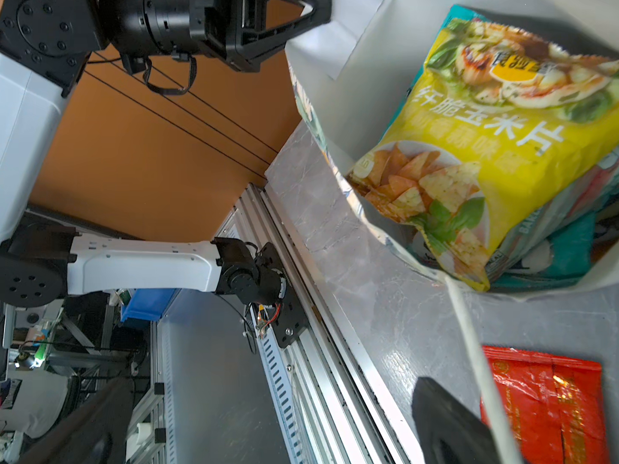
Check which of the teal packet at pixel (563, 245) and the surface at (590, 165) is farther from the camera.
The teal packet at pixel (563, 245)

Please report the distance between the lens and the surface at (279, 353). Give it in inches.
19.5 in

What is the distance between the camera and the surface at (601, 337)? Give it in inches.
10.7 in

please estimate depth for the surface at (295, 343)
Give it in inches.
18.8 in

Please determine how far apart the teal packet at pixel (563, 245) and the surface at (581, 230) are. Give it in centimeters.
1.3 cm

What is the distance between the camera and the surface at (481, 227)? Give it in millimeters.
193 mm

